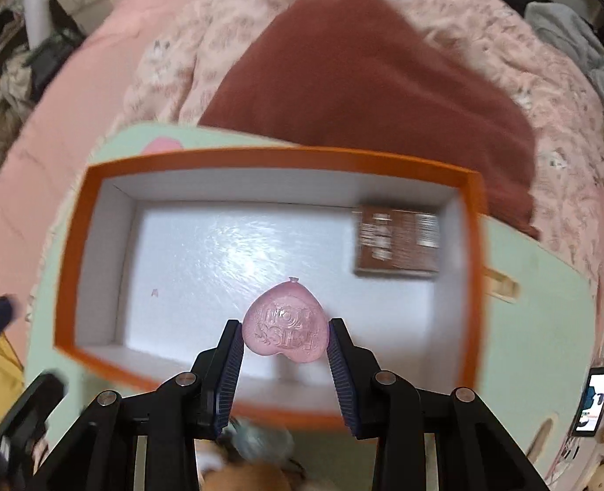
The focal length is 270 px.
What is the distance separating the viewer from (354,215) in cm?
18.0

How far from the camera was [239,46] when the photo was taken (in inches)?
13.96

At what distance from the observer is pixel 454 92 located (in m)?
0.174

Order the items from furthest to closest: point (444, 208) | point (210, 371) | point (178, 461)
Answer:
point (444, 208)
point (210, 371)
point (178, 461)

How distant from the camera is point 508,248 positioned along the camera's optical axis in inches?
6.77

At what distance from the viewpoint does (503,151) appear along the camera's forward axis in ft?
0.579

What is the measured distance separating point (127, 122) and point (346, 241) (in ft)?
1.215

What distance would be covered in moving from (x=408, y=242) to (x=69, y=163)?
642 millimetres

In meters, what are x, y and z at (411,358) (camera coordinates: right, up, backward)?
(0.072, -0.072, -0.155)

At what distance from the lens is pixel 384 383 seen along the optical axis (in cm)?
7.2

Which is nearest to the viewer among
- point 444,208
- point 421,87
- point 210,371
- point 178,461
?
point 178,461

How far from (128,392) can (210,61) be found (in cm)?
45.7

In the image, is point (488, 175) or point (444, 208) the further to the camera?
point (488, 175)

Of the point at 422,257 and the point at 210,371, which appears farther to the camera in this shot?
the point at 422,257

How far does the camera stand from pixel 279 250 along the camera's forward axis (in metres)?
0.178

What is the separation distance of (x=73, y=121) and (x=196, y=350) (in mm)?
682

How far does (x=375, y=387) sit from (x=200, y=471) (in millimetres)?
129

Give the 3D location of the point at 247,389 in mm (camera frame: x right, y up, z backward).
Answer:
(-30, -82, -137)

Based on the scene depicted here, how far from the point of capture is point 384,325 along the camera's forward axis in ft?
0.530

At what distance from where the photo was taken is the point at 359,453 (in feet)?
0.464

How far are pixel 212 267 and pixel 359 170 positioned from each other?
0.375 ft

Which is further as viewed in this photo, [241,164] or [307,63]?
[307,63]

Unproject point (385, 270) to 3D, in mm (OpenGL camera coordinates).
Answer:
(50, -15, -155)
